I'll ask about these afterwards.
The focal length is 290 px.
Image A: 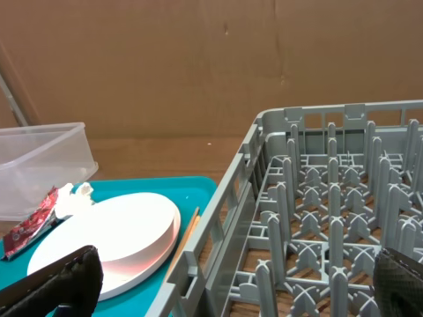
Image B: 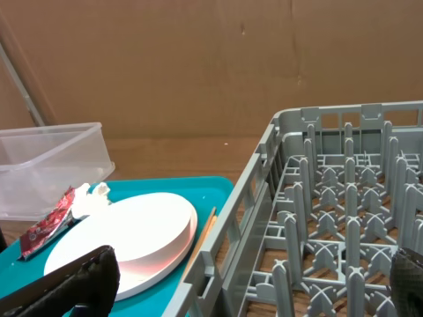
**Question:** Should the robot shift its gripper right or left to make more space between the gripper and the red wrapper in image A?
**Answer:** right

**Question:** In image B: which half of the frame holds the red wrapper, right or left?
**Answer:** left

